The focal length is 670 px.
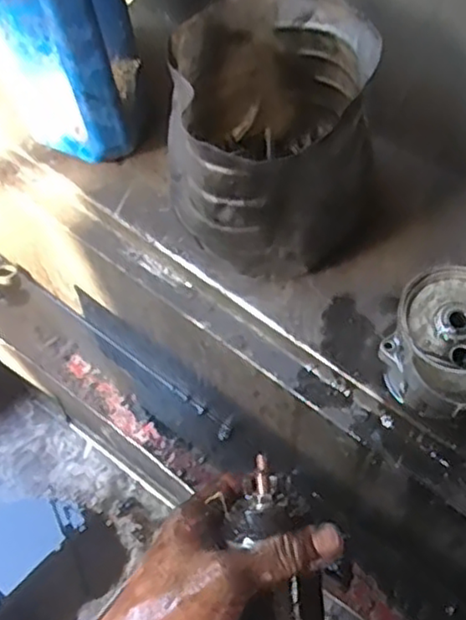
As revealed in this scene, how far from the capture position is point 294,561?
0.33 m

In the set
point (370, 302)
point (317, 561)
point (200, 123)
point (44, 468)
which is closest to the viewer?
point (317, 561)

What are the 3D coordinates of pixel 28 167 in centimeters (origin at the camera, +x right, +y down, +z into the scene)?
(-20.1, -13.8, 71.5)

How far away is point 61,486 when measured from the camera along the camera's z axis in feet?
2.30

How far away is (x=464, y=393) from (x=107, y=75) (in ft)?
1.28

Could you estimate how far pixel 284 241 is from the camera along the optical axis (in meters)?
0.54

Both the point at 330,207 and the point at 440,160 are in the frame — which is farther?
the point at 440,160

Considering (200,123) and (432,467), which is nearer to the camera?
(432,467)

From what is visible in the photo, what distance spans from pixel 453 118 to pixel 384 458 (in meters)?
0.29

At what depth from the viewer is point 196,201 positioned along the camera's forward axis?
53.4cm

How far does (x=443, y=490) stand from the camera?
51.0 cm

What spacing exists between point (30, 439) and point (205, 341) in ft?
0.82

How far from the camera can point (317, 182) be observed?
509 mm

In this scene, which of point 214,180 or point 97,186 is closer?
point 214,180

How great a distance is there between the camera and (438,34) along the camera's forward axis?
0.55m

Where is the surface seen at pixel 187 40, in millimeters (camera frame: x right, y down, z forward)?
(-32, -201, 546)

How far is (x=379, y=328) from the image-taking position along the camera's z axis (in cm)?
56.4

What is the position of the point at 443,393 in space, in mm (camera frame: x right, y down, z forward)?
(149, 59, 457)

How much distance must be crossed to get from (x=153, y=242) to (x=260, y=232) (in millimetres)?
145

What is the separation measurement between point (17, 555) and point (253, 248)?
398 millimetres

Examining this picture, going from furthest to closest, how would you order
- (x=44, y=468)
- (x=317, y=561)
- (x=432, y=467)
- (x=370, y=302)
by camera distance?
(x=44, y=468) → (x=370, y=302) → (x=432, y=467) → (x=317, y=561)

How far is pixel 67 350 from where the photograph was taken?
31.69 inches
